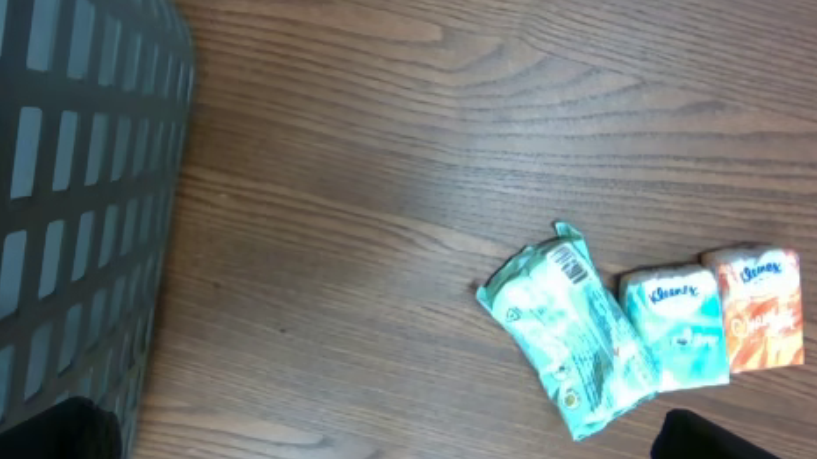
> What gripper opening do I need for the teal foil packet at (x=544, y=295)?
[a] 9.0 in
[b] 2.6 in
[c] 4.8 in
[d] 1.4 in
[b] 2.6 in
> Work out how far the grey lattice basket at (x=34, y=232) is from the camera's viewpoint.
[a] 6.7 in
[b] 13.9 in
[a] 6.7 in
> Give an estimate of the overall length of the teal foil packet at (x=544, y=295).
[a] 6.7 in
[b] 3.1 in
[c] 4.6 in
[c] 4.6 in
